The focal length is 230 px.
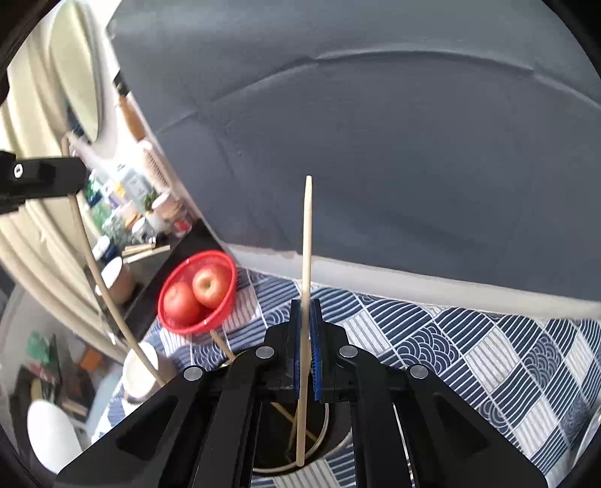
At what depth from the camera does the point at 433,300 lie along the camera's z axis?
1.005ft

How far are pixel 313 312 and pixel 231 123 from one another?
27.4 cm

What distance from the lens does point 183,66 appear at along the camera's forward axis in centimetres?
21.3

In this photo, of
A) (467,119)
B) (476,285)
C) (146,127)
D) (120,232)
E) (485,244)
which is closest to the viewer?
(467,119)

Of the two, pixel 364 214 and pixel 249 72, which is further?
pixel 364 214

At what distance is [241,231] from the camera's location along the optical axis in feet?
1.568

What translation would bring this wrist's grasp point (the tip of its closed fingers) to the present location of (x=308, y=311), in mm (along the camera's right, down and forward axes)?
(3, -4, -11)

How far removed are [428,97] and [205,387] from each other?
0.810 ft

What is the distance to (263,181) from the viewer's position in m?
0.336

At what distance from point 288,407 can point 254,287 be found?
230 mm

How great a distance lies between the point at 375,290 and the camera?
353 mm

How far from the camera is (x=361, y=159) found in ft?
0.774

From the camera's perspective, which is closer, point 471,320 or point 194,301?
point 471,320

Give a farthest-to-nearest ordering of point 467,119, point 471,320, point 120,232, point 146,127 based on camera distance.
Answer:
point 120,232
point 146,127
point 471,320
point 467,119

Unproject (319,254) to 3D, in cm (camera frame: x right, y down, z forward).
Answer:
(3.4, 0.9, 41.6)

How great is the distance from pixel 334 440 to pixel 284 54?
43.1cm

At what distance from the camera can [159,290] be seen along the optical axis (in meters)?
0.453

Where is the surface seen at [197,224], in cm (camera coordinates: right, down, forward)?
(-25.1, -6.1, 52.7)

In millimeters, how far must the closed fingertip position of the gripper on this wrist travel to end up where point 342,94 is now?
199

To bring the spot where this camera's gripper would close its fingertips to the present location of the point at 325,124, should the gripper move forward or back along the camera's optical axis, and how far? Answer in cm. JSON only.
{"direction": "forward", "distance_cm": 9.1}

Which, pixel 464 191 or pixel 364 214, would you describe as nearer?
pixel 464 191

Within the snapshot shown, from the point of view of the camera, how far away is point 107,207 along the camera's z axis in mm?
612

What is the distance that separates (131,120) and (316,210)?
427 millimetres

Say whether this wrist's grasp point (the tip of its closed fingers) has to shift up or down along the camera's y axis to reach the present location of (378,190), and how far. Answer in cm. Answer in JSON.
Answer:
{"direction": "up", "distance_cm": 10.7}

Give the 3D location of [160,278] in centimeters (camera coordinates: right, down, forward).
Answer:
(-31.6, 6.5, 45.4)

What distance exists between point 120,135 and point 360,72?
58.7 centimetres

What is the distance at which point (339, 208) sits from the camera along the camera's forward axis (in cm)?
31.1
